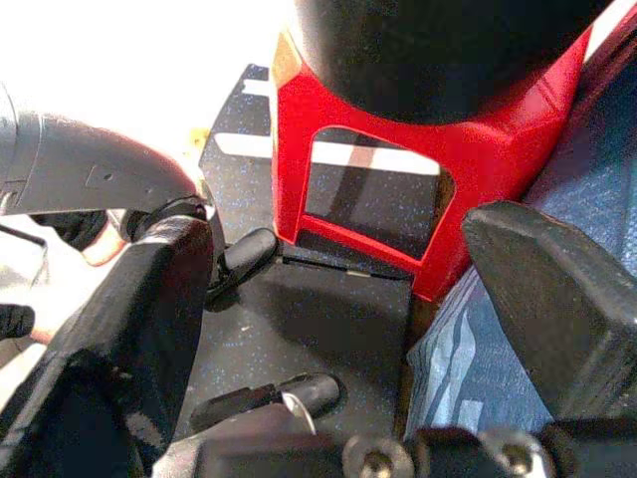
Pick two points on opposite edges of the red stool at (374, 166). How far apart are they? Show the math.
Actual span: about 30.6 cm
Edges: (273, 167), (542, 166)
Span in the image = sqrt((542 - 273)^2 + (167 - 166)^2) = 269 px
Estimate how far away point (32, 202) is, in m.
0.251
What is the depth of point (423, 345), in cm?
51.8
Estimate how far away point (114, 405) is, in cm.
6.1
